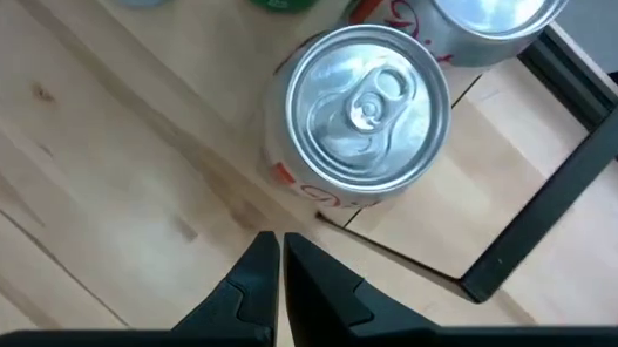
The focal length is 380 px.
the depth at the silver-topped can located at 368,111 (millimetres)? Around 119 mm
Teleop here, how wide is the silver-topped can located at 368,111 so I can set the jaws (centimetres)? Around 5.8 cm
